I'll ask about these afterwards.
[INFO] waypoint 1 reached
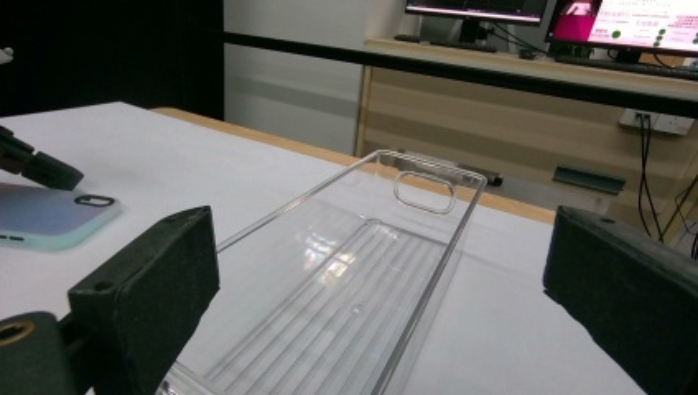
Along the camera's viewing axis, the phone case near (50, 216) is 300 mm out.
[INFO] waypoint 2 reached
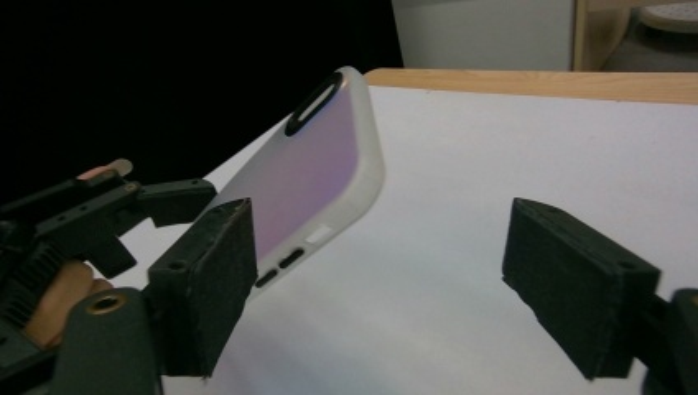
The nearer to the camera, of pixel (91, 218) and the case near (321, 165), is the case near (321, 165).
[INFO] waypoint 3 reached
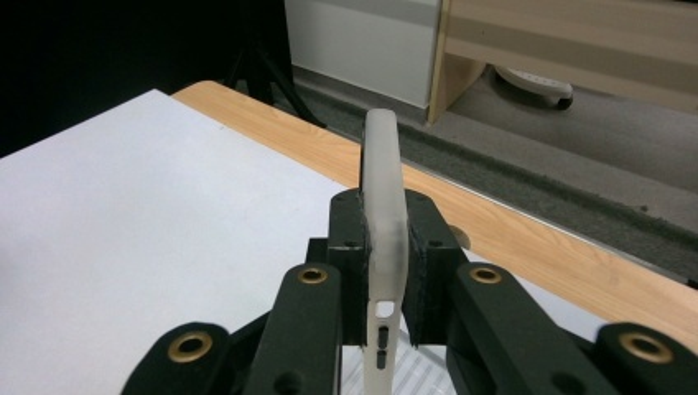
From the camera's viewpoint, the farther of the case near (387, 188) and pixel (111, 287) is pixel (111, 287).
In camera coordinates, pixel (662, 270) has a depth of 1048 mm.
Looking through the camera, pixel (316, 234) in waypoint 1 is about 262 mm away.
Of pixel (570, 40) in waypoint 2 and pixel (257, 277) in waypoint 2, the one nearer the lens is pixel (257, 277) in waypoint 2.
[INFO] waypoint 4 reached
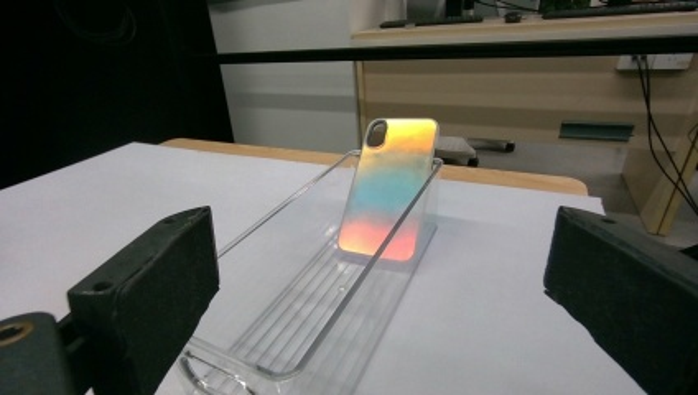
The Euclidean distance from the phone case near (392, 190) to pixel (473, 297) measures 116 mm.
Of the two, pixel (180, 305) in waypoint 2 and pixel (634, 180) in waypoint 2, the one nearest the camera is pixel (180, 305) in waypoint 2.
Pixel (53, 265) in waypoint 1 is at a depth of 250 mm.
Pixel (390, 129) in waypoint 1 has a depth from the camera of 1518 mm.
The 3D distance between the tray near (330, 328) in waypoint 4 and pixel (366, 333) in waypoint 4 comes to 58 mm.
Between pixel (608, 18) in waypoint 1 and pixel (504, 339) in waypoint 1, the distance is 1606 mm.
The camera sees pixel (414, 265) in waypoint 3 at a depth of 82 mm.
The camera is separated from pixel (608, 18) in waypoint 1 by 1336 mm.
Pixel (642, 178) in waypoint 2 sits 258 mm from the camera.
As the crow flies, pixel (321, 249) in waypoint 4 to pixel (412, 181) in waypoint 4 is 107 mm.
